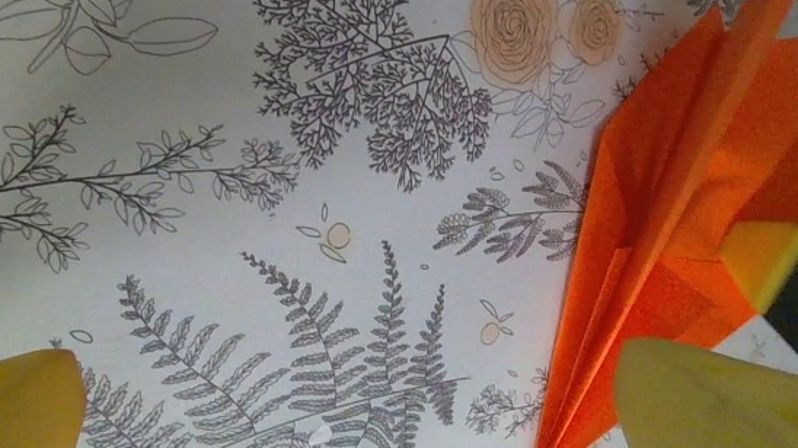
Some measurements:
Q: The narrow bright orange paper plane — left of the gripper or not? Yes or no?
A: no
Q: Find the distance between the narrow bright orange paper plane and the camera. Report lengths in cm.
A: 20.6 cm, roughly.
